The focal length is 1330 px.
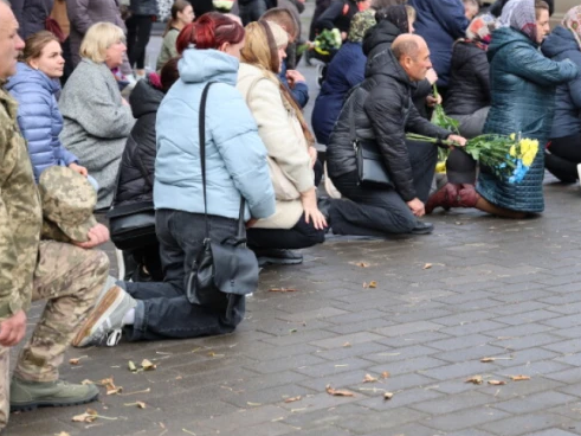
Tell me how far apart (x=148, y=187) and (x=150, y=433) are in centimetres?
264

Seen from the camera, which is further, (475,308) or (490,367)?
(475,308)

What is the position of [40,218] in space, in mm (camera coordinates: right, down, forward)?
(-1003, 2, 5353)

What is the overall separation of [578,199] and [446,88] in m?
2.08

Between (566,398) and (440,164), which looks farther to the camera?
(440,164)

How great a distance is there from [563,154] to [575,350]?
5577mm

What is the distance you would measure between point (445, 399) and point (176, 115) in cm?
208

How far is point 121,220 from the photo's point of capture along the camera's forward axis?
774 centimetres

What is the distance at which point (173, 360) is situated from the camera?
6.58 meters

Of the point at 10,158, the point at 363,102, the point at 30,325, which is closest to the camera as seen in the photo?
the point at 10,158

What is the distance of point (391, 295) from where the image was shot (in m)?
7.88

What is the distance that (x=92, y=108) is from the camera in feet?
33.0

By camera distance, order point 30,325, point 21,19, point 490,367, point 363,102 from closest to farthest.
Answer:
point 490,367
point 30,325
point 363,102
point 21,19

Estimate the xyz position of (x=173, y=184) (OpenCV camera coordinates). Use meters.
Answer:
(-0.61, -0.18, 6.90)

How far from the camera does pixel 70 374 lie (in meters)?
6.37

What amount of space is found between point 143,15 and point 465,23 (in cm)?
630

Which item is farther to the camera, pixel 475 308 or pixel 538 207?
pixel 538 207

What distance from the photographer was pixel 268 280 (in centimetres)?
840

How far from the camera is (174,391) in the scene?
6048 mm

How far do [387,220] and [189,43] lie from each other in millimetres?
2753

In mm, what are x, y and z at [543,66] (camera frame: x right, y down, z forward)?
(1952, -1163, 10172)

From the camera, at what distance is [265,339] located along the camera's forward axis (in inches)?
273

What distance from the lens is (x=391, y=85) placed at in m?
9.58
